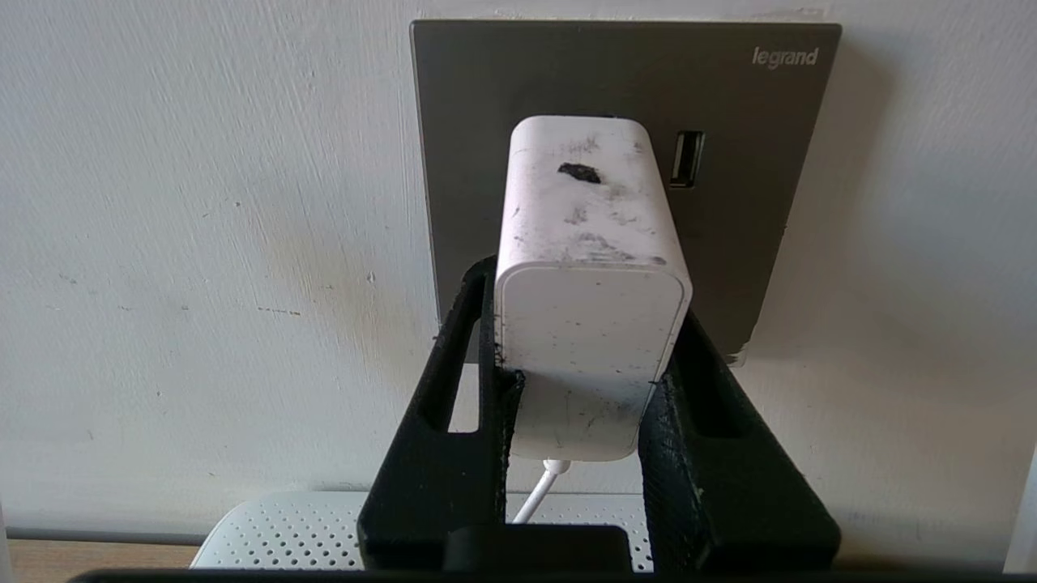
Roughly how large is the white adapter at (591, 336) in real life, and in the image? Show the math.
Actual span: about 7.5 cm
Opposite edges: (586, 460), (600, 118)
Span in pixels = sqrt((600 - 586)^2 + (460 - 118)^2) = 342 px
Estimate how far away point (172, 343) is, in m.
0.183
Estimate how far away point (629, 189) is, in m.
0.097
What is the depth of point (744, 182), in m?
0.131
